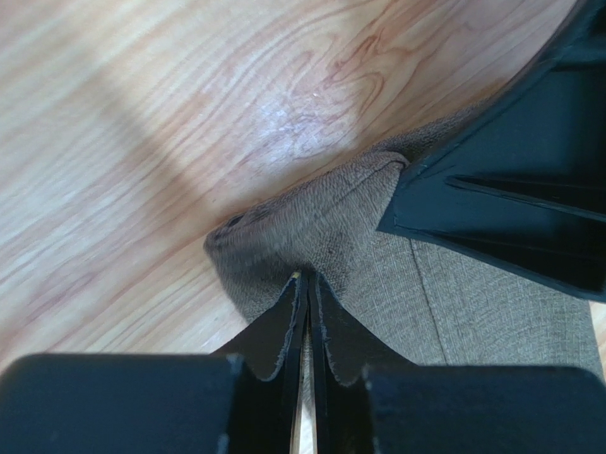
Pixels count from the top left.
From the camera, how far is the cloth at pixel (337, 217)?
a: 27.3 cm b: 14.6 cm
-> b
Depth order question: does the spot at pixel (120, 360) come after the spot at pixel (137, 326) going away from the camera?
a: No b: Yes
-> a
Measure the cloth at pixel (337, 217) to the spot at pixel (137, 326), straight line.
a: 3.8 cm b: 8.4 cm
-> b
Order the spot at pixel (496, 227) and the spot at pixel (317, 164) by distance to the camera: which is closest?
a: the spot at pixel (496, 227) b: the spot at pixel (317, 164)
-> a
